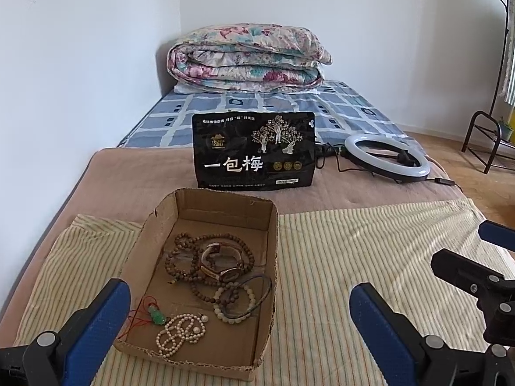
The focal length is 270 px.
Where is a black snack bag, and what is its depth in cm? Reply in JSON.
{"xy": [242, 150], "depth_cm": 50.6}
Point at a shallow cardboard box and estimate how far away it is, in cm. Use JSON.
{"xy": [230, 350], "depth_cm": 28.0}
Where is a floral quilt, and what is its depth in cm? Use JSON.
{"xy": [242, 58], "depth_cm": 107.6}
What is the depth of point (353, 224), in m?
0.452
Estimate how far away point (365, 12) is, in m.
1.237
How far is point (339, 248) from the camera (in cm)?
40.9
